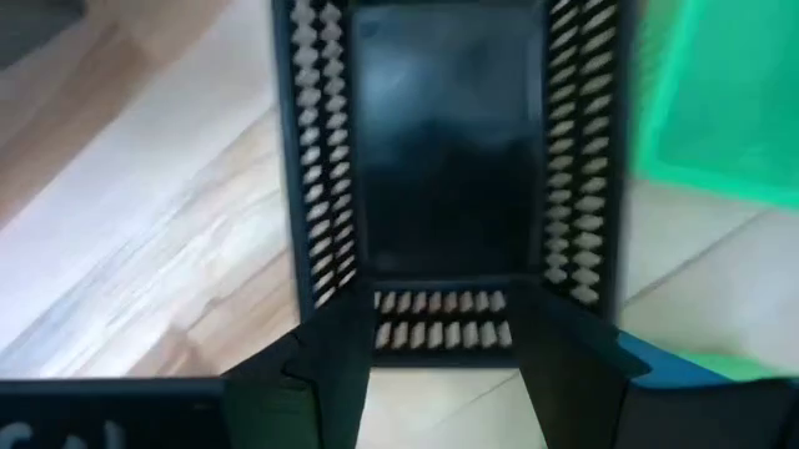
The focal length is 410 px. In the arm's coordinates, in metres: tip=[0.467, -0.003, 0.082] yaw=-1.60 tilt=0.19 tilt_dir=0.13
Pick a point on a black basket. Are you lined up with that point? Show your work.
Black basket: pixel (450, 187)
Going straight down, the gripper lands at: (430, 241)
Error right in the picture ≈ 0.008 m
Error up in the picture ≈ 0.026 m
Picture right, in the arm's axes = (cos(yaw), sin(yaw)) = (cos(-1.60), sin(-1.60)) = (-0.029, -1.000)
Picture up, in the arm's axes = (-sin(yaw), cos(yaw)) = (1.000, -0.029)
Move = error right × picture right + error up × picture up = 0.008 × (-0.029, -1.000) + 0.026 × (1.000, -0.029) = (0.026, -0.009) m
Target = tip + move = (0.467, -0.003) + (0.026, -0.009) = (0.493, -0.012) m
Distance to move = √(0.026² + (-0.009)²) = 0.028 m
Lined up (within 0.02 m)? 0.028 ≥ 0.02, so no
